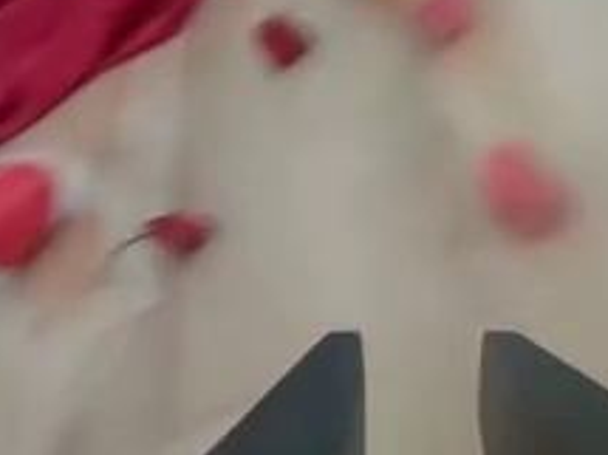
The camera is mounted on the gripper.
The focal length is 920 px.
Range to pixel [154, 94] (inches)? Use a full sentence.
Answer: From where the picture was taken, pixel [154, 94] is about 21.0 inches away.
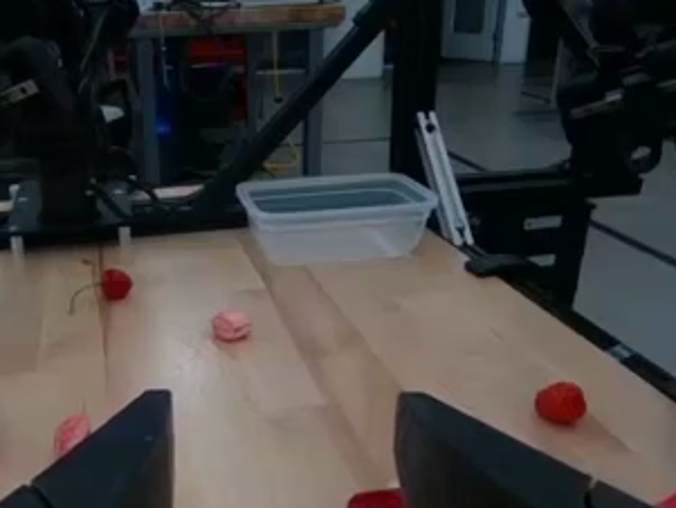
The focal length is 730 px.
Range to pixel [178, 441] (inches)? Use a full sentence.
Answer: From where the picture was taken, pixel [178, 441] is about 16.0 inches away.
